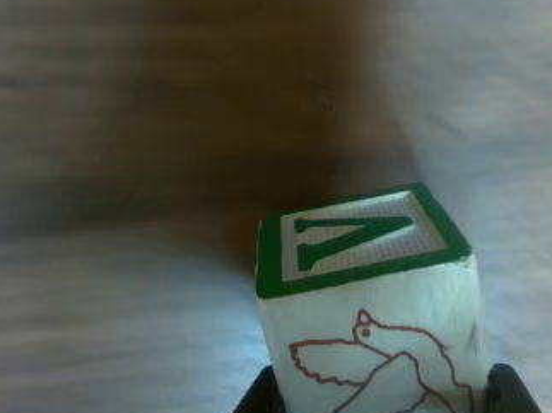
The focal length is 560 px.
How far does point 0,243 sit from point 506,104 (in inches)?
3.58

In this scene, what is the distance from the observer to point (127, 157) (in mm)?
98

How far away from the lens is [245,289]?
0.108m

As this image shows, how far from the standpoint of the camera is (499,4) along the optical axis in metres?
0.084

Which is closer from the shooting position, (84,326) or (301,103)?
(301,103)

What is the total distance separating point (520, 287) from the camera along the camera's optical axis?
0.348 feet

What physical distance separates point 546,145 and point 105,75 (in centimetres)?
7.5

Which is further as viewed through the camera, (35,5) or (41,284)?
(41,284)

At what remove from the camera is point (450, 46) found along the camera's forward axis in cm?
8.7

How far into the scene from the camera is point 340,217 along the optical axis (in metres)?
0.091

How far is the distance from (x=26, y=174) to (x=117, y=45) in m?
0.027

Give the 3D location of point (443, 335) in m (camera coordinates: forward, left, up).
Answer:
(0.075, -0.023, -0.018)

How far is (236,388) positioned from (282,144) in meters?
0.054

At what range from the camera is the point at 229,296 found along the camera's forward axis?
109 millimetres

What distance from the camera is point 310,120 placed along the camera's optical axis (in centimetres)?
9.4

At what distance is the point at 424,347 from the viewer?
0.248 feet

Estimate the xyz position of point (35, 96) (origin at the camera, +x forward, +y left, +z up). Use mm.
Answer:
(94, 37, 17)

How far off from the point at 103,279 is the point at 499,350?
0.081 meters

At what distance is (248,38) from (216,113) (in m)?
0.013

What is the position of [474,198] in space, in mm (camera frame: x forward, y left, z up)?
(98, -37, 1)

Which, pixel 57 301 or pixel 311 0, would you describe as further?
pixel 57 301
